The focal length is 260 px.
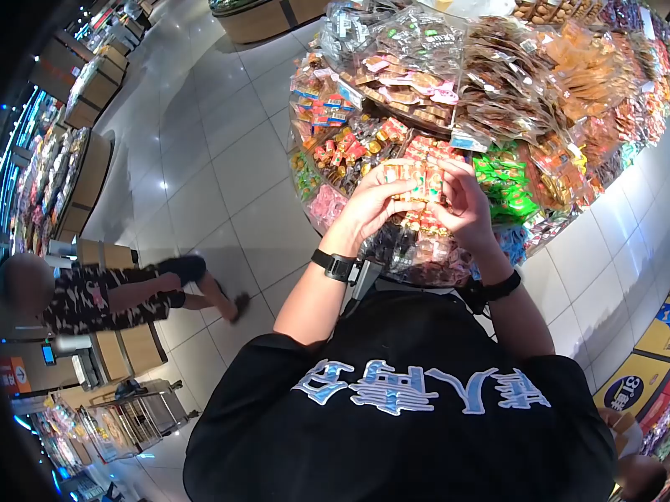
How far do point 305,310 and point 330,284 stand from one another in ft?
0.179

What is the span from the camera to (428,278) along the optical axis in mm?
846

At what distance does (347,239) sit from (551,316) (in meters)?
1.802

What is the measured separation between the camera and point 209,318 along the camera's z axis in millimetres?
1598

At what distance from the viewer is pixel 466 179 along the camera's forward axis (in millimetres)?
318

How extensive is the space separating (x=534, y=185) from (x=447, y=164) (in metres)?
0.462

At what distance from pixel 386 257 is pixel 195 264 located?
0.998 m

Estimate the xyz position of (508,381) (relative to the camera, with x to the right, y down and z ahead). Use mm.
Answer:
(183, 145, 207)

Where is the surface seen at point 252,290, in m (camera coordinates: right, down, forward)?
(-0.558, 0.262, 1.666)

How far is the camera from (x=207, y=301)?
1.407 meters

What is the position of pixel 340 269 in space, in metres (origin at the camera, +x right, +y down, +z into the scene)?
(0.008, 0.027, 0.380)

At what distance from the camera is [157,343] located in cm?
173.1

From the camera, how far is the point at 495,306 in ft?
1.151

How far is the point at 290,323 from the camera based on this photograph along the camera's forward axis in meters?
0.376

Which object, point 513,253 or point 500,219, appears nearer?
point 500,219

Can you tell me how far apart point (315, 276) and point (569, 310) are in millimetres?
1927

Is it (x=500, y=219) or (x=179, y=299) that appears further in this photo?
(x=179, y=299)

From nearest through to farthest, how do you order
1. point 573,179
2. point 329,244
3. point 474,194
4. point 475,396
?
point 475,396 < point 474,194 < point 329,244 < point 573,179

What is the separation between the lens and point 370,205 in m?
0.368

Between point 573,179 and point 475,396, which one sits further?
point 573,179

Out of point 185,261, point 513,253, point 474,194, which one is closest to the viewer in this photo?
point 474,194

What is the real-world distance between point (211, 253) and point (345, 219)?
168.8cm

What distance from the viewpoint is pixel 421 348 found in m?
0.291
